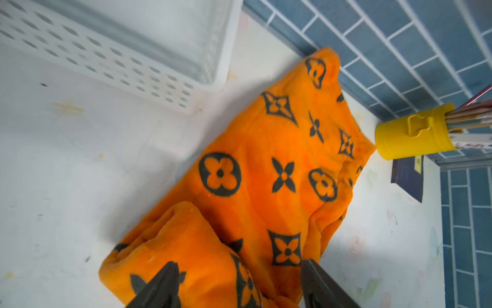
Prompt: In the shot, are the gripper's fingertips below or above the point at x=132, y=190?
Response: Below.

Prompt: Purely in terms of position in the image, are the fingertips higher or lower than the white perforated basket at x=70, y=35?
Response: Lower.

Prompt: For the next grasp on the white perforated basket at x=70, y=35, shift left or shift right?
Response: Left.

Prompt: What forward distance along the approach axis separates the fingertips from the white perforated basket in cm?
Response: 9.4 centimeters.

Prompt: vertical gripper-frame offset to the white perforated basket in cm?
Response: Up: 10.8 centimeters.

